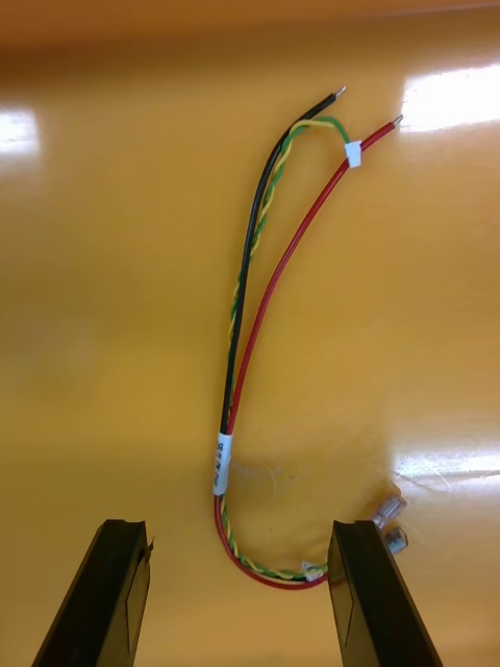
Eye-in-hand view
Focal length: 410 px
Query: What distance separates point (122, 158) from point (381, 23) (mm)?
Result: 72
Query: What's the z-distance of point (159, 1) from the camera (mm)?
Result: 94
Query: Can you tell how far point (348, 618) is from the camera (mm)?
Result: 83
